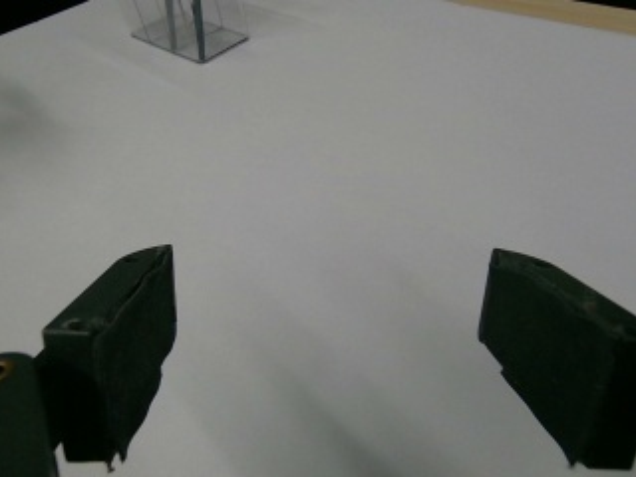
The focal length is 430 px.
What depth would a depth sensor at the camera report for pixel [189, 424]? 161 millimetres
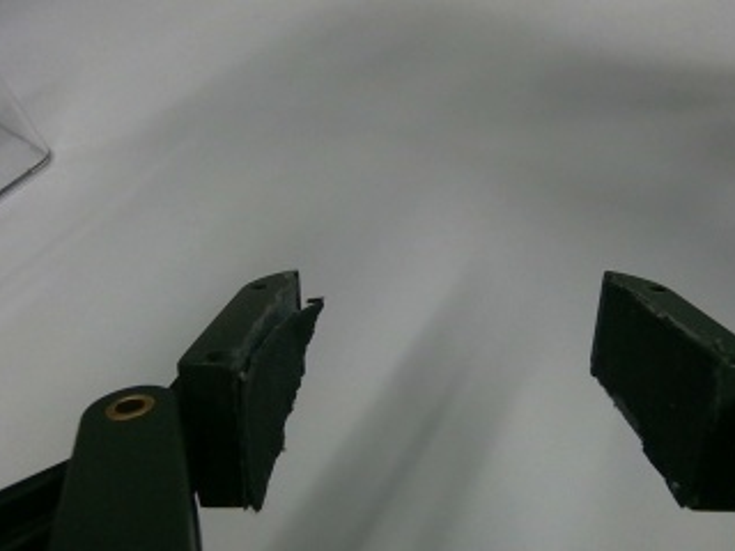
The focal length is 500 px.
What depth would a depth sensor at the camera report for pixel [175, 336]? 181 millimetres
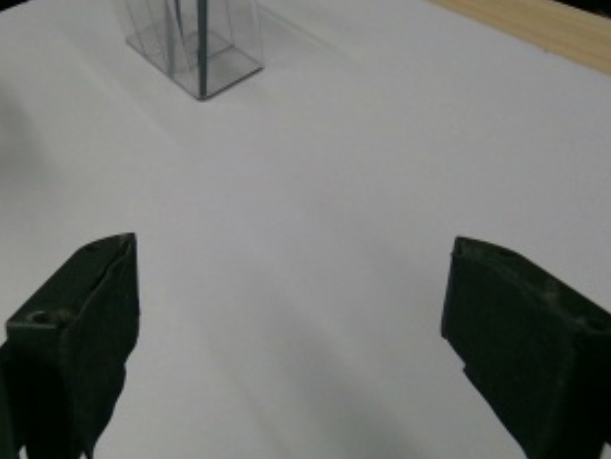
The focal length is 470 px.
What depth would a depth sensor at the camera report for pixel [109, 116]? 323 millimetres
